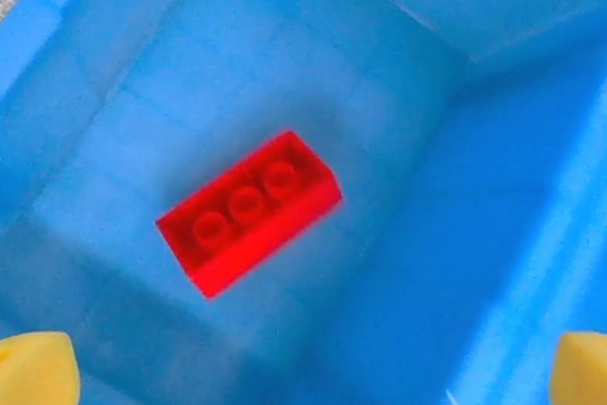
pixel of the red brick = <251, 211>
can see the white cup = Nope.
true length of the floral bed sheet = Can't see any floral bed sheet.
